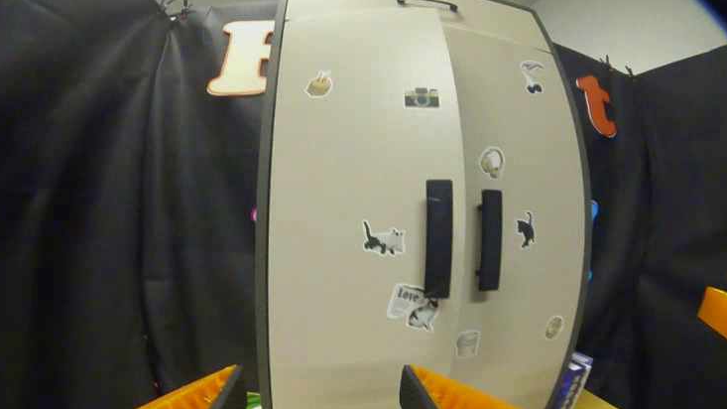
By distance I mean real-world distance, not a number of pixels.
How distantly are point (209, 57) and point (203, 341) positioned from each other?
2.999ft

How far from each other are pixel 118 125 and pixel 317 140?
559mm

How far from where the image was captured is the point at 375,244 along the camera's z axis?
14.18 inches

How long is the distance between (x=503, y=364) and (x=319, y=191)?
1.289ft

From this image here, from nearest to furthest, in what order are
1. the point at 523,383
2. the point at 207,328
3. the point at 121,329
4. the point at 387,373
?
the point at 387,373
the point at 523,383
the point at 121,329
the point at 207,328

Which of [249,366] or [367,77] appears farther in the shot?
[249,366]

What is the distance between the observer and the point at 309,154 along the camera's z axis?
0.389 m

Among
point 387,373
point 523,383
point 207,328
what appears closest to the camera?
point 387,373

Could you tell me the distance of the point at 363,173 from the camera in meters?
0.375

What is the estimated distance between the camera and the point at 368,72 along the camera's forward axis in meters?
0.381

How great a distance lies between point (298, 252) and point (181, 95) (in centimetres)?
68.8

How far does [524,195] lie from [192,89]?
2.739ft

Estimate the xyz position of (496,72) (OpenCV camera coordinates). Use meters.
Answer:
(0.213, -0.236, 0.428)

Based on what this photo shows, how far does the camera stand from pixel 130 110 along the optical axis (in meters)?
0.605

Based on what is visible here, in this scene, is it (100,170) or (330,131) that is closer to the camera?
(330,131)

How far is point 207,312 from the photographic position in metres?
0.706

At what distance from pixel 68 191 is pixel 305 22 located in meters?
0.561

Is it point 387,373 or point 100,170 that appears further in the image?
point 100,170

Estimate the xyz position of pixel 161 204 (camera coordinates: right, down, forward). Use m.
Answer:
(-0.499, -0.010, 0.672)

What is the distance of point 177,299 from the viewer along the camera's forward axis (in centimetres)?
66.1

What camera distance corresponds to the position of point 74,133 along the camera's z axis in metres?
0.423

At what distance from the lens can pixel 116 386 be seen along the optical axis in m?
0.424

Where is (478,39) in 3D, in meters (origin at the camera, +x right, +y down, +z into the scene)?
(0.201, -0.316, 0.440)
